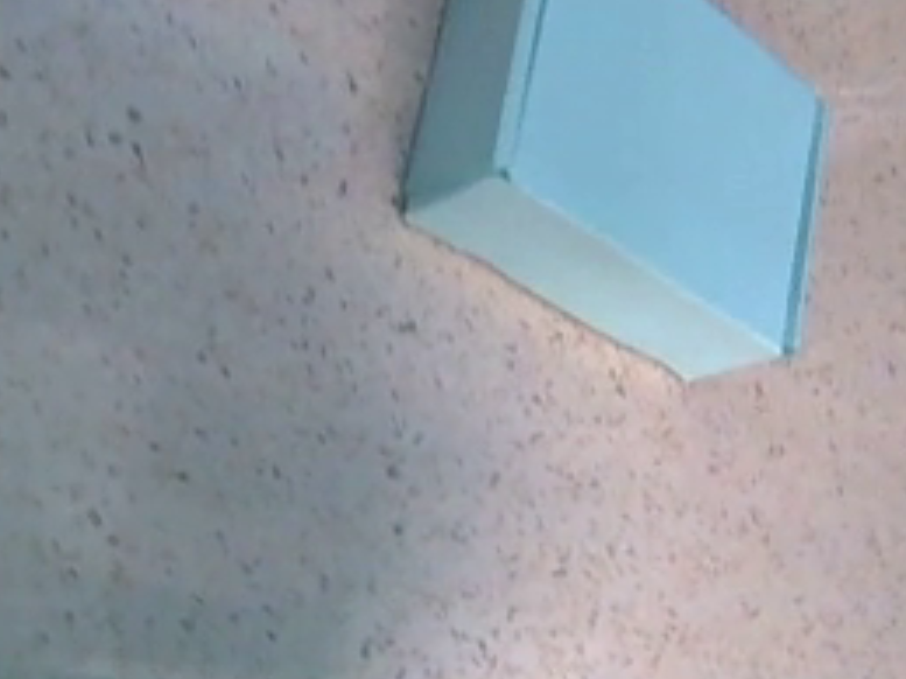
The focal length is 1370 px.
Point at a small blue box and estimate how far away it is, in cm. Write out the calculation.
Pixel: (620, 127)
Edge pixels: (538, 294), (708, 0)
Apparent size = √((708 − 538)² + (294 − 0)²) = 340 px
Actual size ≈ 11.4 cm
Depth = focal length × actual size ÷ apparent size = 1370 × 11.4 ÷ 340 = 45.9 cm
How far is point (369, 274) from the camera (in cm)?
40.8
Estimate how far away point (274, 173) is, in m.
0.388
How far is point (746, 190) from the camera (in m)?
0.460
